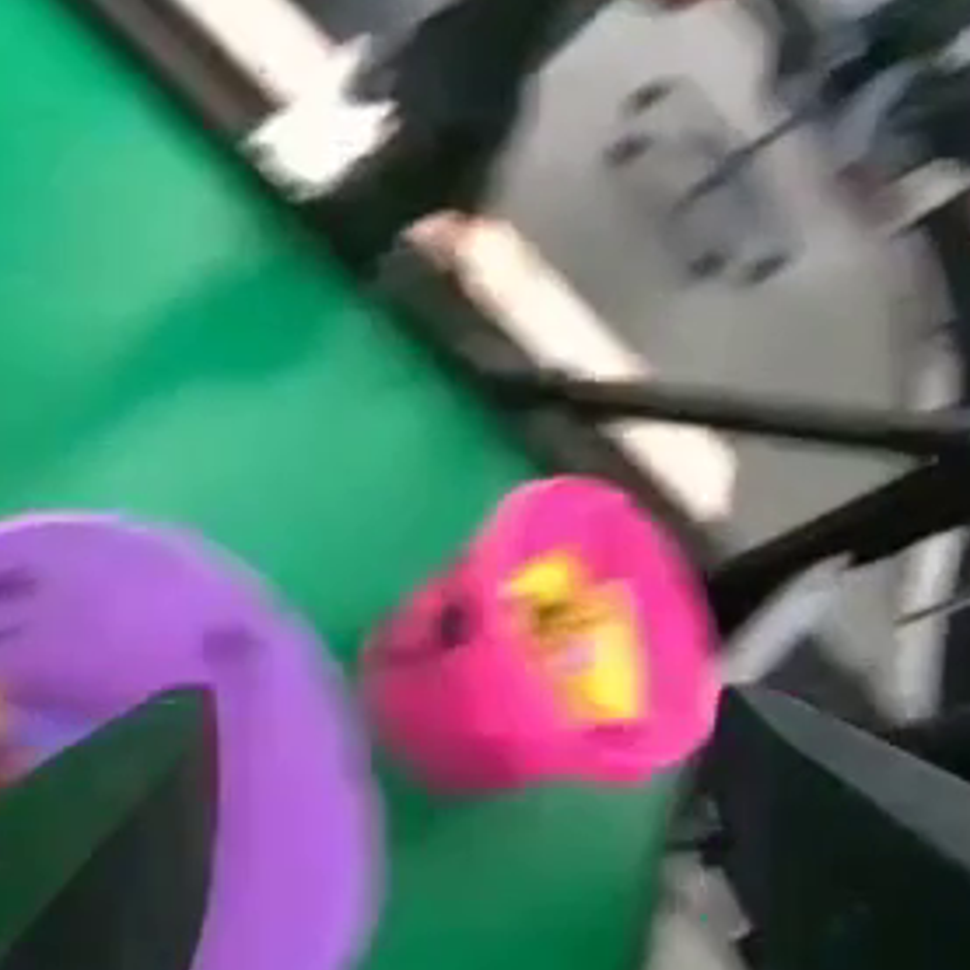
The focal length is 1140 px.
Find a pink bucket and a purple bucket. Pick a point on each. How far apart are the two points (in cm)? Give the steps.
Pink bucket: pixel (544, 635), depth: about 53.1 cm
Purple bucket: pixel (295, 782), depth: about 39.7 cm
Gap across the image: about 11.4 cm
Depth gap = 53.1 - 39.7 = 13.4 cm
Straight-line distance = sqrt(gap across the image^2 + depth gap^2) = sqrt(11.4^2 + 13.4^2) = 17.6 cm
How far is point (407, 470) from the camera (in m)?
0.685
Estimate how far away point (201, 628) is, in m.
0.403
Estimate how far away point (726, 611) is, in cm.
80.6
